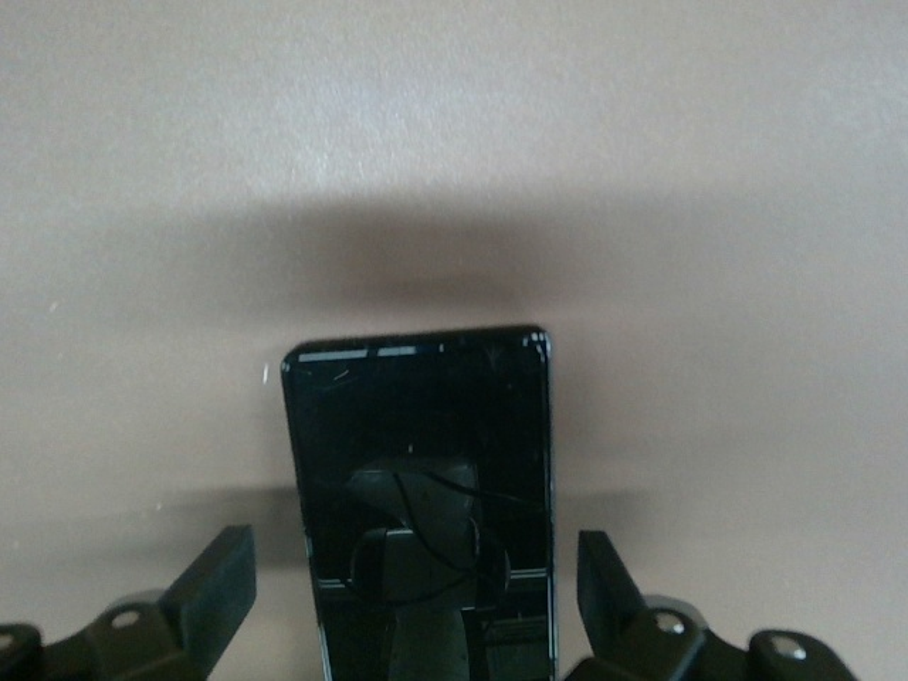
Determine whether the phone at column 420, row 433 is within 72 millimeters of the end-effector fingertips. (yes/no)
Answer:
yes
